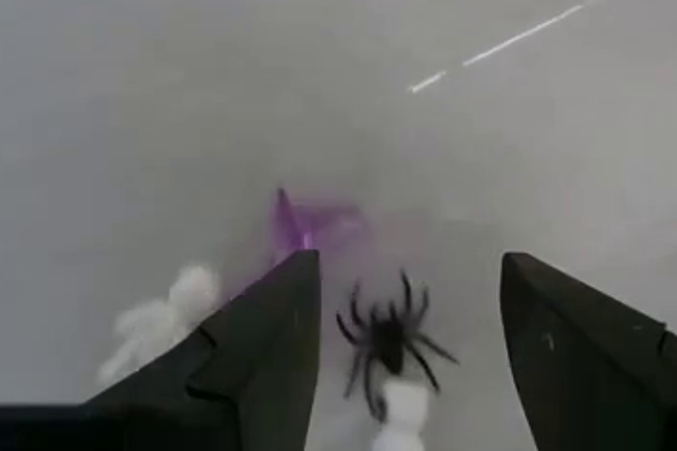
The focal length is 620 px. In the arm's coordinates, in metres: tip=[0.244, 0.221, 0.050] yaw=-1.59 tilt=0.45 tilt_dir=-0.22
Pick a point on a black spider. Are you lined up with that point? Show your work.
Black spider: pixel (390, 337)
Going straight down, the gripper lands at: (376, 262)
Offset right in the image ≈ 0.003 m
Offset up in the image ≈ -0.020 m
Image right, in the arm's axes = (cos(yaw), sin(yaw)) = (cos(-1.59), sin(-1.59)) = (-0.019, -1.000)
Image up, in the arm's axes = (-sin(yaw), cos(yaw)) = (1.000, -0.019)
Move = offset right × image right + offset up × image up = 0.003 × (-0.019, -1.000) + (-0.020) × (1.000, -0.019) = (-0.020, -0.003) m
Goal = tip + move = (0.244, 0.221) + (-0.020, -0.003) = (0.224, 0.218) m
Distance to move = √((-0.020)² + (-0.003)²) = 0.02022 m
Lined up (within 0.02 m)? 0.02022 ≥ 0.02, so no
